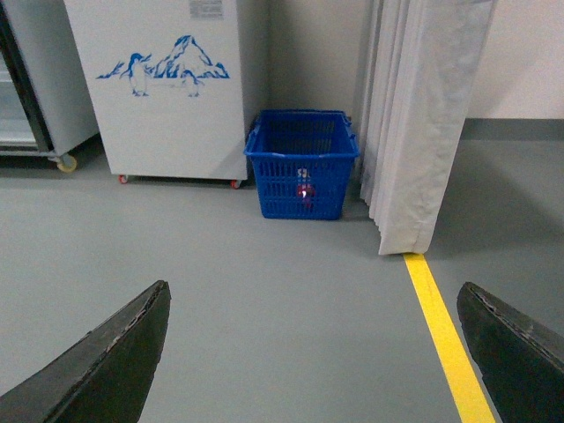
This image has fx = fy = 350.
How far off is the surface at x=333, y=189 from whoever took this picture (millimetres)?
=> 1033 mm
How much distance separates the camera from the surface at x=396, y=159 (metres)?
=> 0.799 m
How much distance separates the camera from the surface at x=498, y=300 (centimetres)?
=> 8.9 cm
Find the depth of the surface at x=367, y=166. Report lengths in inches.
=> 42.9 in
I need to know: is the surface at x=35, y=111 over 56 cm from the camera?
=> Yes
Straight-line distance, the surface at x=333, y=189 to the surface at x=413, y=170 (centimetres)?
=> 27.8 cm
